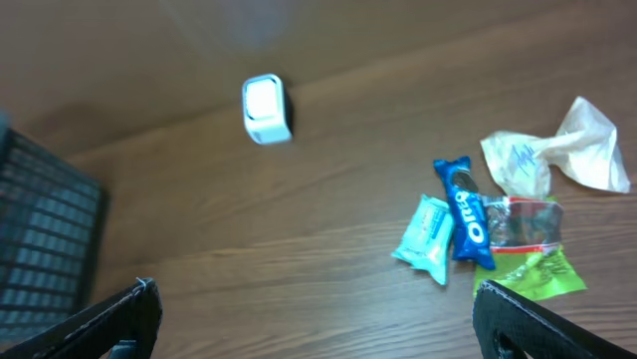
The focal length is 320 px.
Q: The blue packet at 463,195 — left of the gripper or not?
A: No.
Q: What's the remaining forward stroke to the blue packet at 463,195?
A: ~35.8 centimetres.
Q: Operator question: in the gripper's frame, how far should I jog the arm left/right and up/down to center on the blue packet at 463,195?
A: 21.9 centimetres right, 15.3 centimetres down.
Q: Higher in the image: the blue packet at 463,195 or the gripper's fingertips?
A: The blue packet at 463,195.
